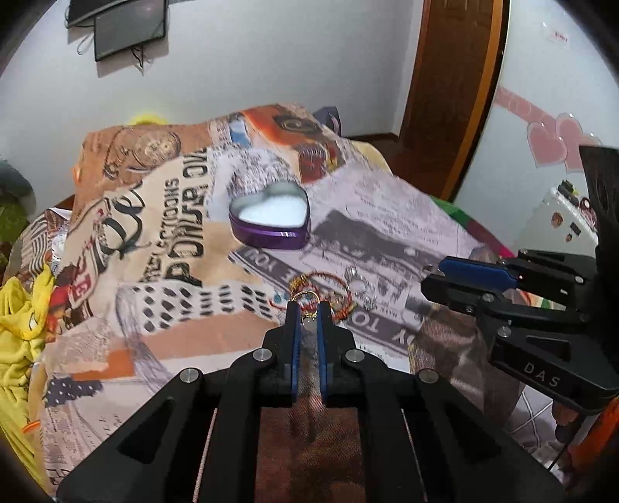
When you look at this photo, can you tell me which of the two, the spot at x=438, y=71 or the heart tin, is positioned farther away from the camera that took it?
The spot at x=438, y=71.
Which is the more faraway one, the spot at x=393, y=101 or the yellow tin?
Not in this picture.
